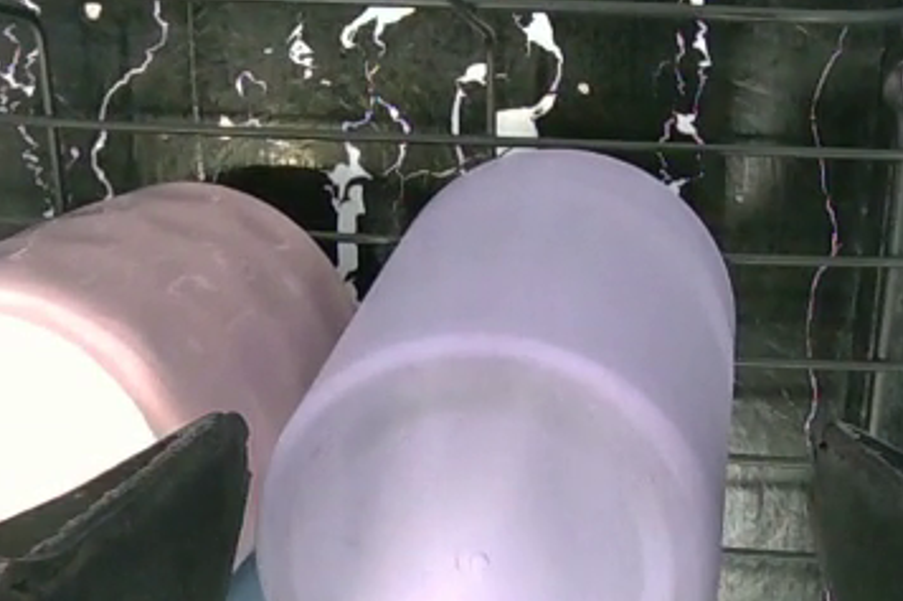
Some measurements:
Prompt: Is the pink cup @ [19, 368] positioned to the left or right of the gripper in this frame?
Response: From what I can see, left.

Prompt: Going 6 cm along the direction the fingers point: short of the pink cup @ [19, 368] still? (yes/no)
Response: No.

